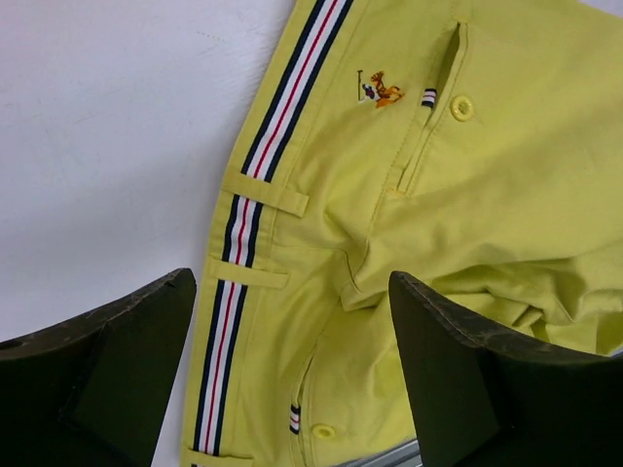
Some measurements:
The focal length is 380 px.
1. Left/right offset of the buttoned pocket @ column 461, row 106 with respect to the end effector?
Seen from the wrist camera, the buttoned pocket @ column 461, row 106 is offset from the fingertips by 10.2 cm right.
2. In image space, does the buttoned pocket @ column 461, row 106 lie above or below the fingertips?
The buttoned pocket @ column 461, row 106 appears above the fingertips in the image.
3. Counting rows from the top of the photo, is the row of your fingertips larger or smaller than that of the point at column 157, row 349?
The row number is smaller for the fingertips.
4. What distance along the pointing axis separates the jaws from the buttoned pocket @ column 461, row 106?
Only counting the approach direction, the buttoned pocket @ column 461, row 106 is forward of the fingertip plane by 13.1 cm.
